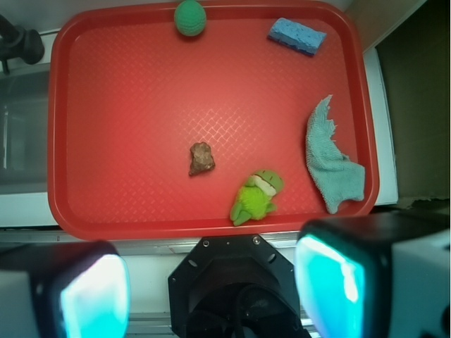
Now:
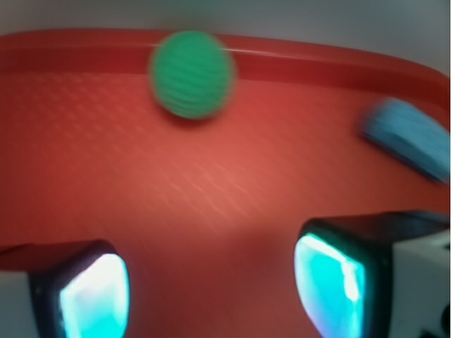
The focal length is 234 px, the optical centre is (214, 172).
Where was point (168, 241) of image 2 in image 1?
[193, 85]
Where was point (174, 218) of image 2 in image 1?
[195, 76]
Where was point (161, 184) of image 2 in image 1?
[189, 63]
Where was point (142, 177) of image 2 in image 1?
[181, 61]
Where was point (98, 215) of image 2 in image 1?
[164, 77]
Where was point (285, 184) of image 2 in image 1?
[243, 61]
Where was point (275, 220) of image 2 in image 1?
[238, 75]
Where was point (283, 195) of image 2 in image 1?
[242, 66]
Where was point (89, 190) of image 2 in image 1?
[160, 67]
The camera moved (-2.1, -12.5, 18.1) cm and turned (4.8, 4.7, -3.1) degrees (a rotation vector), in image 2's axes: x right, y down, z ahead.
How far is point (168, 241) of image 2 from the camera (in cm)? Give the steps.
In image 1: (193, 85)
Lens distortion: small
With the camera's turn undone = (193, 85) rotated by (-4.8, -4.7, 3.1) degrees = (178, 104)
Disparity in y = 104 − 241 = -137 px
Pixels from centre = 104 − 172 = -68 px
Depth = (focal length × move down − pixels from centre × move ahead) / disparity = (234 × (-12.5) − (-68) × 18.1) / (-137) = (-2925 − (-1230.8)) / (-137) = -1694.2 / (-137) = 12.4 cm
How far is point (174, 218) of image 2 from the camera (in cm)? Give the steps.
In image 1: (195, 76)
Lens distortion: small
With the camera's turn undone = (195, 76) rotated by (-4.8, -4.7, 3.1) degrees = (181, 96)
Disparity in y = 96 − 218 = -122 px
Pixels from centre = 96 − 172 = -76 px
Depth = (focal length × move down − pixels from centre × move ahead) / disparity = (234 × (-12.5) − (-76) × 18.1) / (-122) = (-2925 − (-1375.6)) / (-122) = -1549.4 / (-122) = 12.7 cm
